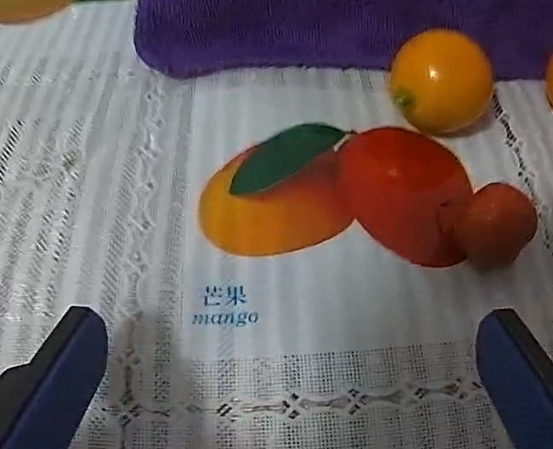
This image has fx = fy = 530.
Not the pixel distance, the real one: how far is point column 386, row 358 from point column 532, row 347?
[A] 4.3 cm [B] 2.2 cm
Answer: A
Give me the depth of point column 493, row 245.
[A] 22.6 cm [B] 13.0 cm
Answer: B
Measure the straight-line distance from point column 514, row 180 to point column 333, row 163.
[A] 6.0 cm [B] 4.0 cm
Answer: A
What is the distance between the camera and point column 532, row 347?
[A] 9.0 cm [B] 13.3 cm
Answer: A
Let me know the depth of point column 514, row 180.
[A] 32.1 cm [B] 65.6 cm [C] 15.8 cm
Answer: C
